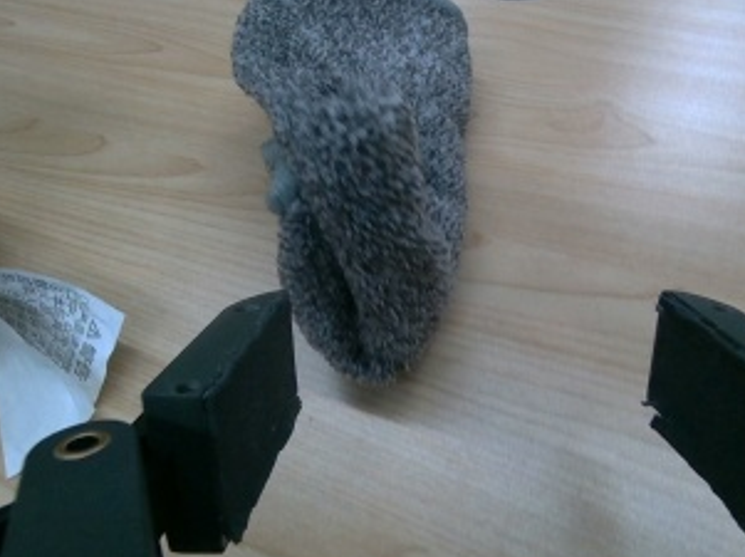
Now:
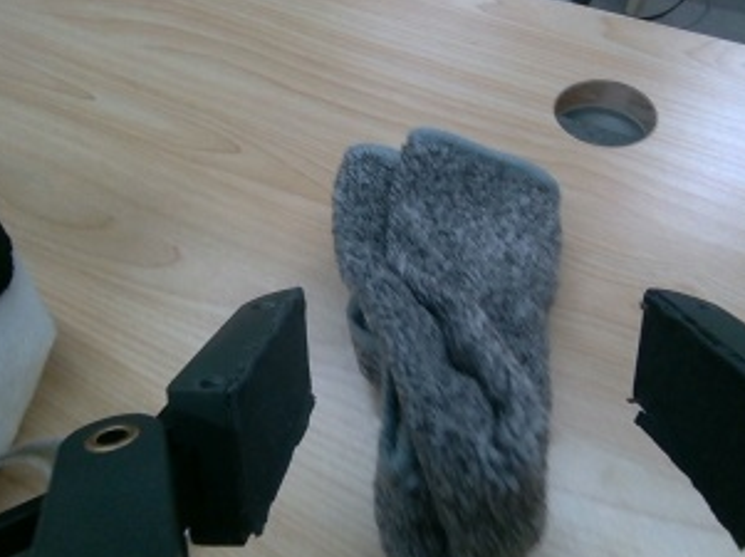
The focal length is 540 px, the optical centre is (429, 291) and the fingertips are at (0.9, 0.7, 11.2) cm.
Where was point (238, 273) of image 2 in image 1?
[163, 148]
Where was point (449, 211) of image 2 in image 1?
[349, 33]
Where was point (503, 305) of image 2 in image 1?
[405, 105]
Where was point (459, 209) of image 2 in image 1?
[359, 31]
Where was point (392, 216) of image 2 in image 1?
[291, 39]
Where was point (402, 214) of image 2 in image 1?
[300, 34]
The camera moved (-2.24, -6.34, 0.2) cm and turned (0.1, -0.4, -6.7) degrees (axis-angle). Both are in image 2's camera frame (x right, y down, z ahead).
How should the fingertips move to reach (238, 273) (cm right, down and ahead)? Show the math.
In image 1: (163, 148)
Lens distortion: small
Corrected for the turn = (163, 148) rotated by (-0.1, 0.4, 6.7) degrees = (186, 120)
Disparity in y = 120 - 273 = -153 px
Pixels from centre = 120 - 291 = -171 px
Depth = (focal length * move down - pixels from centre * move ahead) / disparity = (540 * (-6.34) - (-171) * 0.2) / (-153) = (-3423.6 - (-34.2)) / (-153) = -3389.4 / (-153) = 22.2 cm
Right of the camera = (x - centre x) * depth / focal length = (238 - 429) * 22.2 / 540 = -7.9 cm
Down from the camera = (y - centre y) * depth / focal length = (273 - 291) * 22.2 / 540 = -0.7 cm
Offset = (right, down, depth) - fingertips = (-7.9, -0.7, 22.2) - (0.9, 0.7, 11.2) = (-8.8, -1.4, 11.0) cm
Between the fingers? no
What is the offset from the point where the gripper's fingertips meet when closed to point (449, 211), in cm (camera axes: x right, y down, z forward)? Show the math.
In image 1: (349, 33)
Lens distortion: small
Corrected for the turn = (349, 33) rotated by (-0.1, 0.4, 6.7) degrees = (383, 27)
Disparity in y = 27 - 211 = -184 px
Pixels from centre = 27 - 291 = -264 px
Depth = (focal length * move down - pixels from centre * move ahead) / disparity = (540 * (-6.34) - (-264) * 0.2) / (-184) = (-3423.6 - (-52.8)) / (-184) = -3370.8 / (-184) = 18.3 cm
Right of the camera = (x - centre x) * depth / focal length = (449 - 429) * 18.3 / 540 = 0.7 cm
Down from the camera = (y - centre y) * depth / focal length = (211 - 291) * 18.3 / 540 = -2.7 cm
Offset = (right, down, depth) - fingertips = (0.7, -2.7, 18.3) - (0.9, 0.7, 11.2) = (-0.2, -3.4, 7.1) cm
Between the fingers? no
